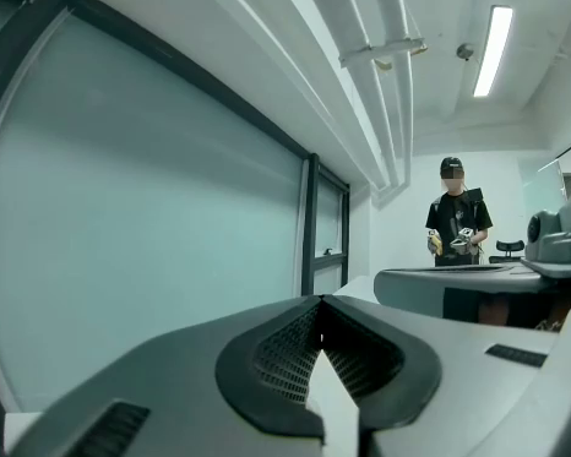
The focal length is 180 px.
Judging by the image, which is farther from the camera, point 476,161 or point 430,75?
point 476,161

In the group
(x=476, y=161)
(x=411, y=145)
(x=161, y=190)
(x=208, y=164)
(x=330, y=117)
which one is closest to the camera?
(x=161, y=190)

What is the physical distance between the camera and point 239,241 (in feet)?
3.162

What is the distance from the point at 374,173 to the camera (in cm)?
216.3

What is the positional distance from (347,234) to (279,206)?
1.202 meters

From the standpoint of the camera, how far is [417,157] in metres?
2.416

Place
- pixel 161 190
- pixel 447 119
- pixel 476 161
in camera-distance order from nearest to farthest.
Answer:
pixel 161 190 < pixel 476 161 < pixel 447 119

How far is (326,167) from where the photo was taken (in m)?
1.642

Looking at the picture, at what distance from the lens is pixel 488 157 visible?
169.2 centimetres

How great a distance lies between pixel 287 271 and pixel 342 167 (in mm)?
1055

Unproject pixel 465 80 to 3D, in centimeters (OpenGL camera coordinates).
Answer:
(246.4, 209.1, -135.0)

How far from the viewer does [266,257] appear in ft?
3.726

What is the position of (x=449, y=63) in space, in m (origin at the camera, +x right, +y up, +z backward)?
(1.948, 2.052, -1.188)

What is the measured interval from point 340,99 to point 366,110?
0.682 ft

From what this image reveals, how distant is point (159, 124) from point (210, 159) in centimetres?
25.9

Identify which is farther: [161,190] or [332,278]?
[332,278]

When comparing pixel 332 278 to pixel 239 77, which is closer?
pixel 239 77

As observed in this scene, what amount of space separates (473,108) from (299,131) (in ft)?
11.297

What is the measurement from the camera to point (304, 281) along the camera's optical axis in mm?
1377

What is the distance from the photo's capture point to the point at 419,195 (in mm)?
2396

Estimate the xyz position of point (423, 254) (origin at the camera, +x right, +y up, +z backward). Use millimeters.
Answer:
(2059, -445, -2333)

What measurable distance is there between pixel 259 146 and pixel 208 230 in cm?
56.0

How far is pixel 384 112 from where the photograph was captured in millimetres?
1007
